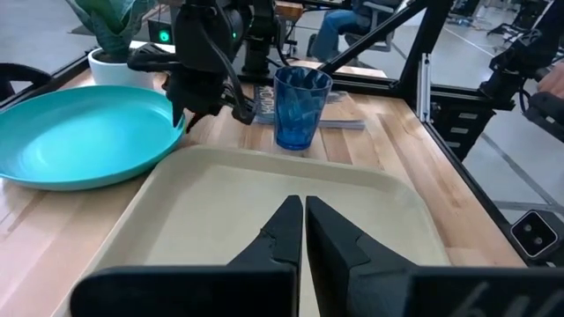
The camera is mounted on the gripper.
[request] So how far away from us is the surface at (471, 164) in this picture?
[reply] 2.04 metres.
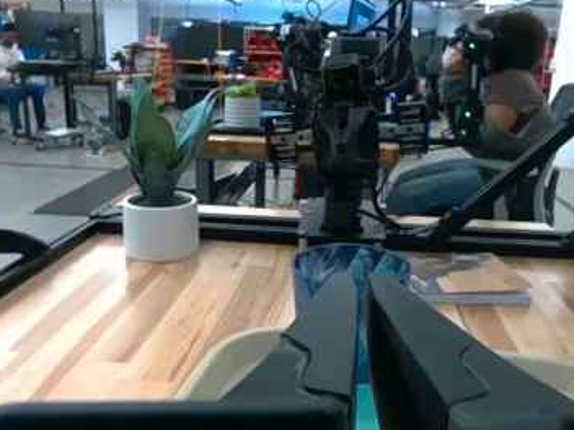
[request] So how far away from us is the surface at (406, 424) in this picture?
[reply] 0.07 metres.
